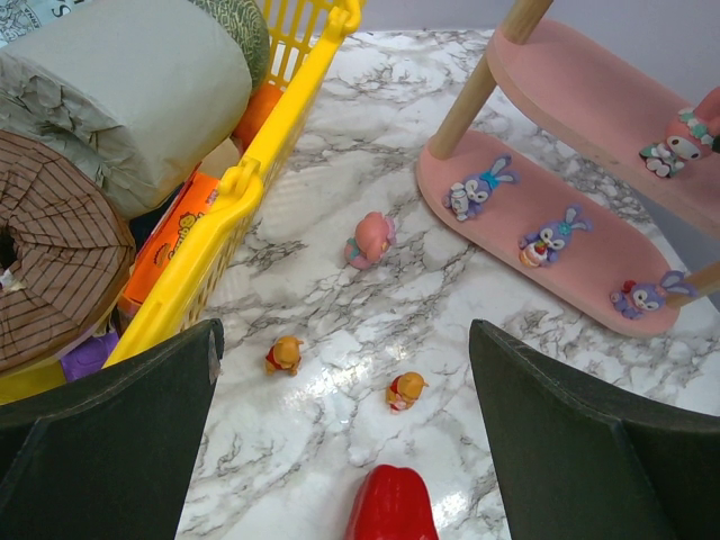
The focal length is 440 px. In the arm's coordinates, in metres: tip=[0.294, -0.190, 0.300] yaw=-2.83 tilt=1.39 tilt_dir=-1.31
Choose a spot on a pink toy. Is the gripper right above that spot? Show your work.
Pink toy: at (374, 239)
Going straight down, the gripper lands at: (260, 445)
Gap right in the image ≈ 0.087 m
Gap up in the image ≈ 0.195 m
Image right, in the arm's axes = (cos(yaw), sin(yaw)) = (cos(-2.83), sin(-2.83)) = (-0.952, -0.307)
Image up, in the arm's axes = (-sin(yaw), cos(yaw)) = (0.307, -0.952)
Move = gap right · image right + gap up · image up = 0.087 · (-0.952, -0.307) + 0.195 · (0.307, -0.952) = (-0.023, -0.212) m
New position = tip + move = (0.294, -0.190) + (-0.023, -0.212) = (0.271, -0.402) m
Distance to move = √((-0.023)² + (-0.212)²) = 0.213 m
Lined up (within 0.02 m)? 0.213 ≥ 0.02, so no
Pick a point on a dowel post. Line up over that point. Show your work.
Dowel post: at (448, 132)
Going straight down, the gripper lands at: (260, 445)
Gap right in the image ≈ 0.174 m
Gap up in the image ≈ 0.349 m
Image right, in the arm's axes = (cos(yaw), sin(yaw)) = (cos(-2.83), sin(-2.83)) = (-0.952, -0.307)
Image up, in the arm's axes = (-sin(yaw), cos(yaw)) = (0.307, -0.952)
Move = gap right · image right + gap up · image up = 0.174 · (-0.952, -0.307) + 0.349 · (0.307, -0.952) = (-0.059, -0.386) m
New position = tip + move = (0.294, -0.190) + (-0.059, -0.386) = (0.235, -0.576) m
Distance to move = √((-0.059)² + (-0.386)²) = 0.390 m
Lined up already (within 0.02 m)? 0.390 ≥ 0.02, so no
